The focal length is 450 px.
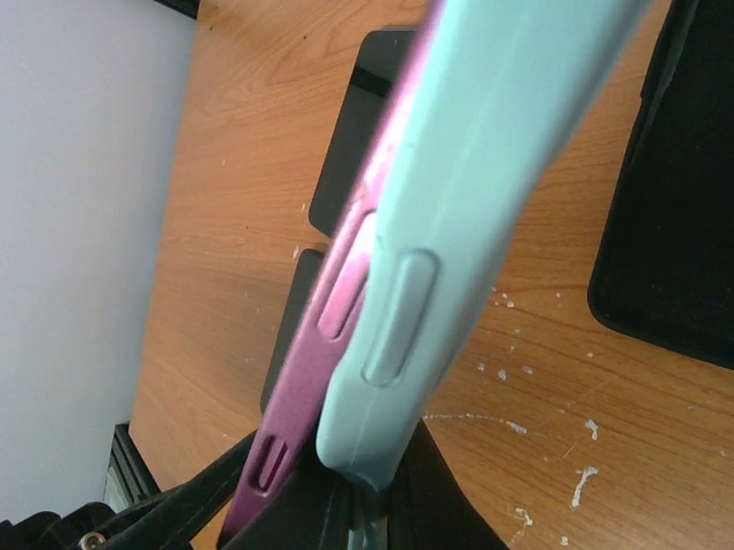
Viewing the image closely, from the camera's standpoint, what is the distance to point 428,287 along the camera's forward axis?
51 mm

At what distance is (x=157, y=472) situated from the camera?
578mm

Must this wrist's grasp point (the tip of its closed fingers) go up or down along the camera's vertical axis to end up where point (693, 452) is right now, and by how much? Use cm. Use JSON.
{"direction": "down", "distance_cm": 3.0}

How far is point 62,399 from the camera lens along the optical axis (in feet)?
2.332

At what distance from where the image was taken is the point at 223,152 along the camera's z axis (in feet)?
1.762

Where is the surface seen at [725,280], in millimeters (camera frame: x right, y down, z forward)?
(121, 2, 149)

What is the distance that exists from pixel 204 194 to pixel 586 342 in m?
0.502

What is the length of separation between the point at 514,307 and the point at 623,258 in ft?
0.180

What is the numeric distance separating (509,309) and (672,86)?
0.111 metres

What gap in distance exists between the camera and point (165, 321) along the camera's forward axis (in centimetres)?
63.0

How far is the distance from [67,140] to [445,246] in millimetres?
796

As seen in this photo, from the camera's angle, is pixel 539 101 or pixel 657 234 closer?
pixel 539 101

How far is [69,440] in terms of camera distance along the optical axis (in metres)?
0.726

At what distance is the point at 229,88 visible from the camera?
0.547 meters

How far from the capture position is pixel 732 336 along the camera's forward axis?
14.6 centimetres

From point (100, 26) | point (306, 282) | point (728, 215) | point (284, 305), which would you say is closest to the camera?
point (728, 215)

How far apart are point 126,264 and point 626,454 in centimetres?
76.1

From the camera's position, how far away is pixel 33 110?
640 millimetres

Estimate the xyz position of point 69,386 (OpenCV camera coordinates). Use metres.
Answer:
(-0.478, 0.183, 0.715)

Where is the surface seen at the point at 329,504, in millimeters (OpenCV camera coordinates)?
(-5, 31, 60)

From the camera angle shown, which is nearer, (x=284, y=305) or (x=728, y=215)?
(x=728, y=215)

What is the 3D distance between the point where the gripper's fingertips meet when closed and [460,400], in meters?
0.148

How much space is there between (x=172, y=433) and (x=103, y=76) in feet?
1.795

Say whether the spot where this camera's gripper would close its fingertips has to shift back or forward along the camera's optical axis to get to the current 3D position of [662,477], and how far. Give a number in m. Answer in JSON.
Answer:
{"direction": "forward", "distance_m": 0.064}

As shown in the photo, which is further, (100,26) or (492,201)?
(100,26)

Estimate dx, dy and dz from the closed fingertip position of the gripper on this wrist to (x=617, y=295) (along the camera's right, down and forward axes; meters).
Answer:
(0.097, -0.024, 0.079)

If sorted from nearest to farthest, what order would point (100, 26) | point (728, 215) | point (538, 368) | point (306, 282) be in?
point (728, 215), point (538, 368), point (306, 282), point (100, 26)
